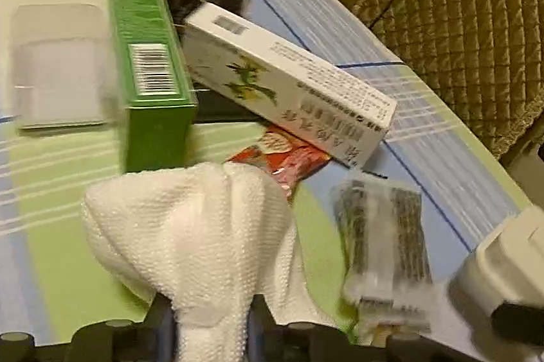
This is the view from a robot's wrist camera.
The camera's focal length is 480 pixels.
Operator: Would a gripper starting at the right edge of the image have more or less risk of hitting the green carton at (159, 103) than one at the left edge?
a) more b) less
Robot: b)
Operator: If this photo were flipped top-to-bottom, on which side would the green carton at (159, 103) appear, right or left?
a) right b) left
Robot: b)
